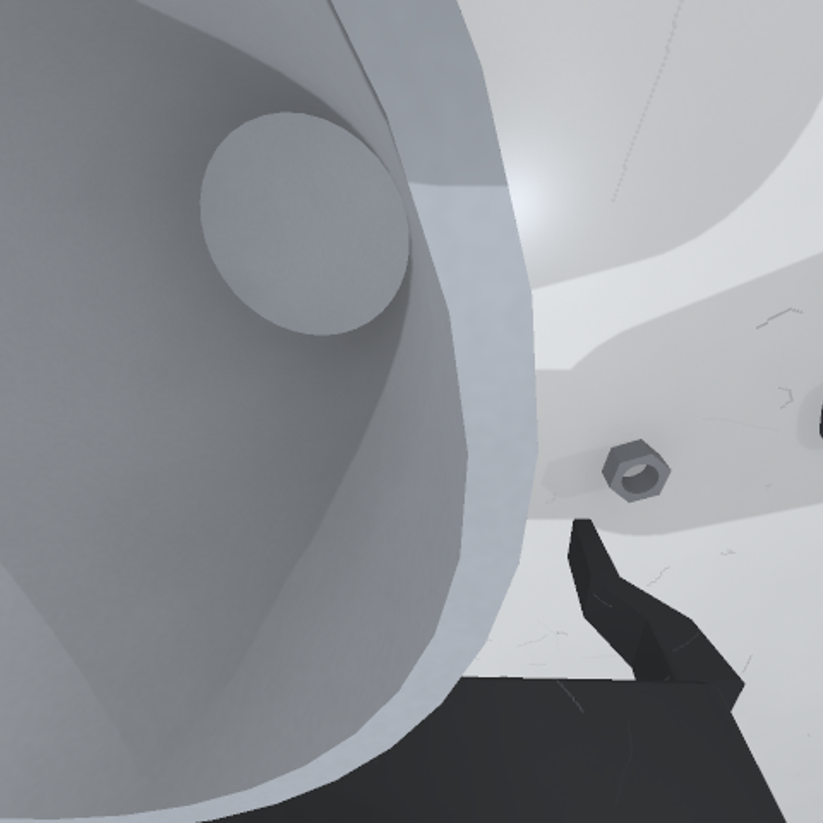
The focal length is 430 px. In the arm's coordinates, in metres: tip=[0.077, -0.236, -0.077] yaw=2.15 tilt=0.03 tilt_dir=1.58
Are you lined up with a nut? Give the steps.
Nut: pixel (640, 480)
Where the gripper would land: (434, 504)
Gap right in the image ≈ 0.065 m
Gap up in the image ≈ 0.012 m
Image right, in the arm's axes = (cos(yaw), sin(yaw)) = (cos(2.15), sin(2.15)) = (-0.547, 0.837)
Image up, in the arm's axes = (-sin(yaw), cos(yaw)) = (-0.837, -0.547)
Move = gap right × image right + gap up × image up = 0.065 × (-0.547, 0.837) + 0.012 × (-0.837, -0.547) = (-0.046, 0.048) m
Target = tip + move = (0.077, -0.236) + (-0.046, 0.048) = (0.031, -0.188) m
Length of the move = √((-0.046)² + 0.048²) = 0.066 m
Lined up (within 0.02 m)? 0.066 ≥ 0.02, so no
